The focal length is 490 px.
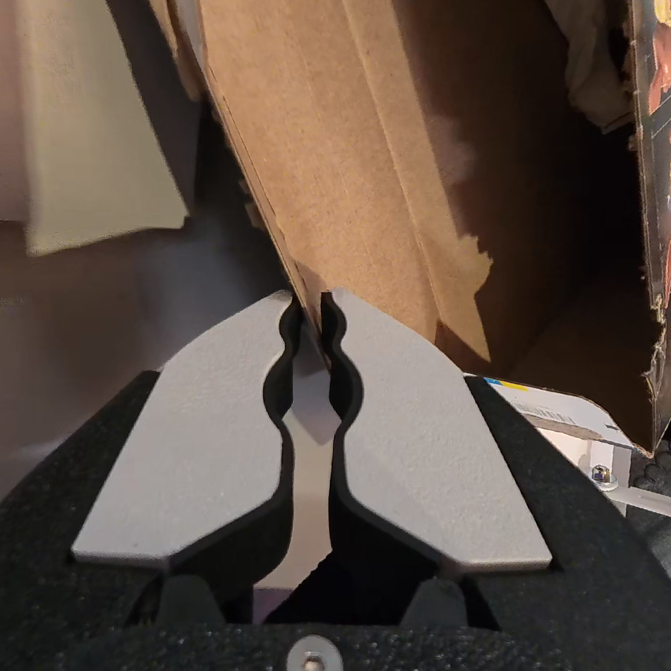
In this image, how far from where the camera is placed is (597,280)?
0.286 m

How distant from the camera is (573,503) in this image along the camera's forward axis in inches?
2.92

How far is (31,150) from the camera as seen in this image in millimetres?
152

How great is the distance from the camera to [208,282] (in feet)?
0.631

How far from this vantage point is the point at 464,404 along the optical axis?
91 millimetres

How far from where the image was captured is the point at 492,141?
9.32 inches

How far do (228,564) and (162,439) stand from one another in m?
0.023

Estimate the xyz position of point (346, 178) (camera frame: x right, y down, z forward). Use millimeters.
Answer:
(3, -59, 183)

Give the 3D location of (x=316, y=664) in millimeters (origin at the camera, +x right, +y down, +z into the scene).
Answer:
(-2, 35, 53)

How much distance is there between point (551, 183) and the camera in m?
0.266

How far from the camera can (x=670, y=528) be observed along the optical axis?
2.658 metres

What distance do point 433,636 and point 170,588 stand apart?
0.102ft

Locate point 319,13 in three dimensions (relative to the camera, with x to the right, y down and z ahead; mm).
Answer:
(-6, -114, 171)

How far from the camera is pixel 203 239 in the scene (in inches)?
7.42
